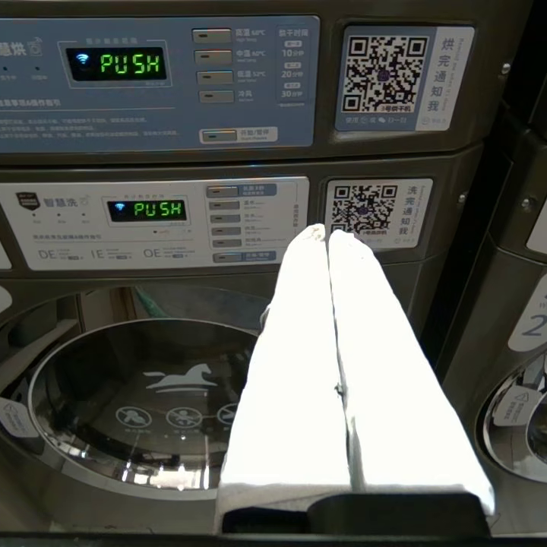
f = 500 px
(1) The dryer sits toward which compass direction, west or east, if this photo was taken with the camera level and looking north?
Solution: West
(2) Would nudging the camera leftward bring the dryer closer to the middle of the view?
Solution: Yes
